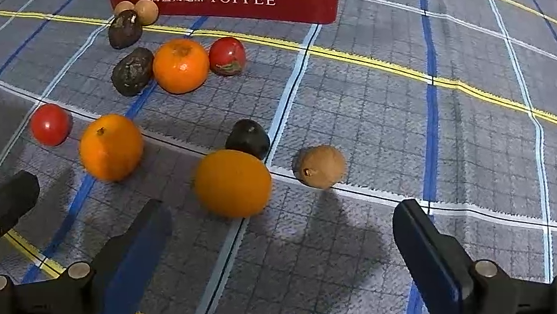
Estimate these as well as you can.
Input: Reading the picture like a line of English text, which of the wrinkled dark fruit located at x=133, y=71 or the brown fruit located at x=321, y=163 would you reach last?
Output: The brown fruit
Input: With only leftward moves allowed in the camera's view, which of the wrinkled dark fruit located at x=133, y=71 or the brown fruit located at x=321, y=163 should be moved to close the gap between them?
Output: The brown fruit
